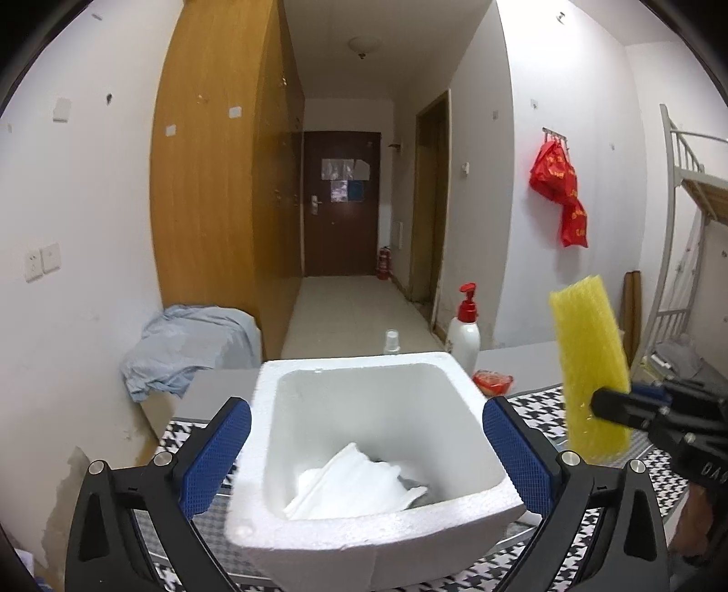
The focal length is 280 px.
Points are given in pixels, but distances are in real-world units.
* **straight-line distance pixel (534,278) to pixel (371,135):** 3.0 m
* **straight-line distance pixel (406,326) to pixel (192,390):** 2.1 m
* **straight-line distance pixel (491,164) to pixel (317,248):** 2.8 m
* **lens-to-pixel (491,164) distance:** 1.3 m
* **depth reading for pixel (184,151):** 1.0 m
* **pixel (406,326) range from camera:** 2.5 m
